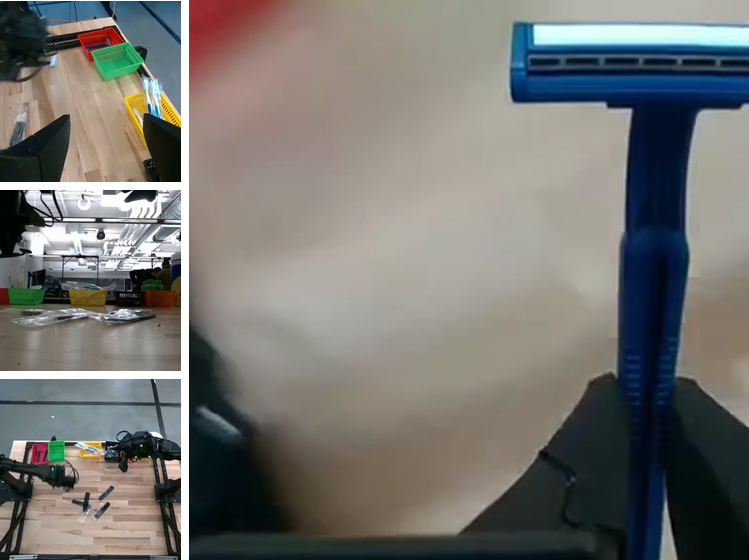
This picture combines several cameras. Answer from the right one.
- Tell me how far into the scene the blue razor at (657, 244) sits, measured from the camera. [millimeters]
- 83 mm
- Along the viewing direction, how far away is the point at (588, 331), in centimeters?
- 23.3 cm
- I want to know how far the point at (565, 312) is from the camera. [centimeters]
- 23.6 cm
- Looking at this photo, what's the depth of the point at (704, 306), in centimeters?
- 21.5 cm
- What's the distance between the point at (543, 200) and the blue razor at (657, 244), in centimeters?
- 15.6 cm
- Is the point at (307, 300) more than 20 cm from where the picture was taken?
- yes
